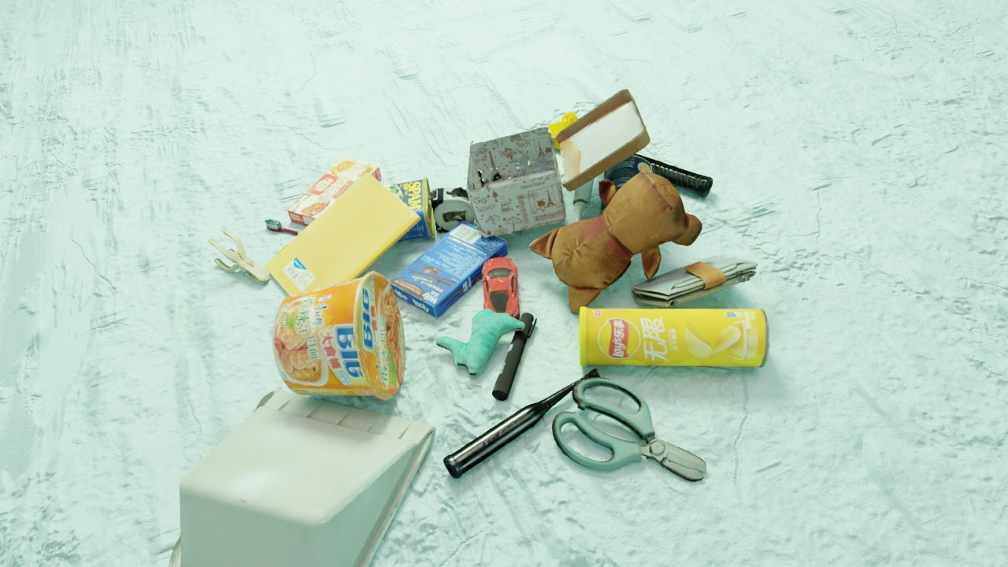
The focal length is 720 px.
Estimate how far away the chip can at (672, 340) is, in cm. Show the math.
Edge pixels: (578, 336), (767, 336)
True span across the line of sight ≈ 22.3 cm
Apparent span = 767 - 578 = 189 px
Distance = focal length · true span / apparent span = 720 · 22.3 / 189 = 85.0 cm
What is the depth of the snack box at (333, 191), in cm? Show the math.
Edge pixels: (290, 219), (377, 166)
True span across the line of sight ≈ 16.3 cm
Apparent span = √((377 - 290)² + (219 - 166)²) = 102 px
Distance = focal length · true span / apparent span = 720 · 16.3 / 102 = 115.1 cm
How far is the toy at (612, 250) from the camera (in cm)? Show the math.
Edge pixels: (561, 281), (674, 186)
True span across the line of sight ≈ 19.1 cm
Apparent span = √((674 - 561)² + (281 - 186)²) = 148 px
Distance = focal length · true span / apparent span = 720 · 19.1 / 148 = 92.9 cm
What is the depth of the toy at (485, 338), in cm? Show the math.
Edge pixels: (506, 313), (457, 365)
True span across the line of sight ≈ 8.8 cm
Apparent span = √((506 - 457)² + (365 - 313)²) = 71 px
Distance = focal length · true span / apparent span = 720 · 8.8 / 71 = 89.2 cm
